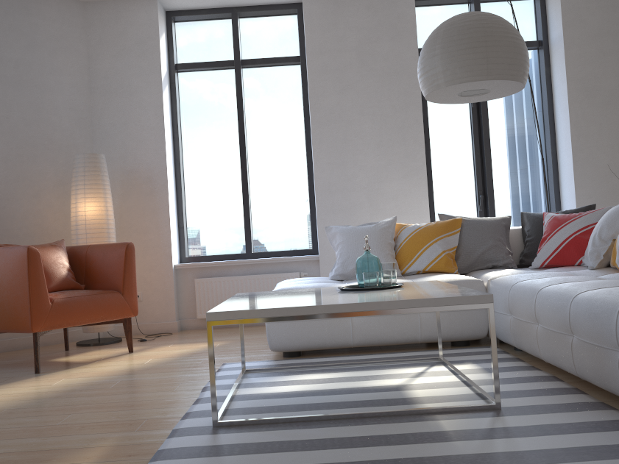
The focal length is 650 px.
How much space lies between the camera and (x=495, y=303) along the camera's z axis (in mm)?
3753

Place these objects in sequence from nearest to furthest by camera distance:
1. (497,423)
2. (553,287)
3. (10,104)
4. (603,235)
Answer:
1. (497,423)
2. (553,287)
3. (603,235)
4. (10,104)

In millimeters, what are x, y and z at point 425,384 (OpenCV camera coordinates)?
(529, 693, 2971)

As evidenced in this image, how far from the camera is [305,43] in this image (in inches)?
242

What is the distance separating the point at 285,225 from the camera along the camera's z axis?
625cm

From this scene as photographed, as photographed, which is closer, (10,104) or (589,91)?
(10,104)

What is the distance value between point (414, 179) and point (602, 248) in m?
2.27

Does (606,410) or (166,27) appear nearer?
(606,410)

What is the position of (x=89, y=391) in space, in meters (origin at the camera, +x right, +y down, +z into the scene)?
(-1.13, 0.82, 3.36)

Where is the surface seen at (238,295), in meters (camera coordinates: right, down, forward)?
(-0.36, 0.33, 3.37)

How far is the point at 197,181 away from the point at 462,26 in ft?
11.4

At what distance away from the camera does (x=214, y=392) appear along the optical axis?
8.08 ft

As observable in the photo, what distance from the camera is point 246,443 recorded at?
7.31 feet

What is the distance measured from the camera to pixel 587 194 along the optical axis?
5.79 metres

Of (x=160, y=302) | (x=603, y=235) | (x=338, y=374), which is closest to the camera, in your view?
(x=338, y=374)

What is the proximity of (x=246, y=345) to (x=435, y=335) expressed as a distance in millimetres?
1415

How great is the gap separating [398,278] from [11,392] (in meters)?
2.46

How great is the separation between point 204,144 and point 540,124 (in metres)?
3.24

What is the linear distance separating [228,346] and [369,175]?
6.77ft

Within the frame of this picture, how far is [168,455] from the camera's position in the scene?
2.14 metres

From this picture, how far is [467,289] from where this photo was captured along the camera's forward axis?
2.79 metres

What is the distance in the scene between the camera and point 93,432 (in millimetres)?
2553

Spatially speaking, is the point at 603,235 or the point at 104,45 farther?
the point at 104,45
